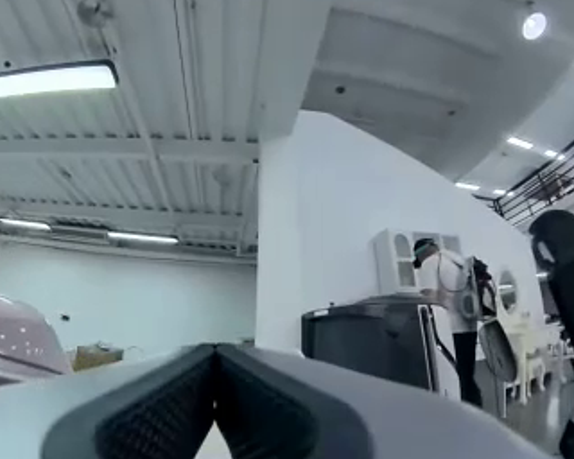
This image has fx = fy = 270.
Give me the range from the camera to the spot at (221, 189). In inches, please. 131.5in
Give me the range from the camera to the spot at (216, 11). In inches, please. 52.1in
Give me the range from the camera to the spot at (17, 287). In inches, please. 149.1in
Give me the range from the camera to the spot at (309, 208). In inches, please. 112.8in
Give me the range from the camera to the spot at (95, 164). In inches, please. 102.6in
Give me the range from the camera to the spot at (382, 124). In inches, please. 269.1in
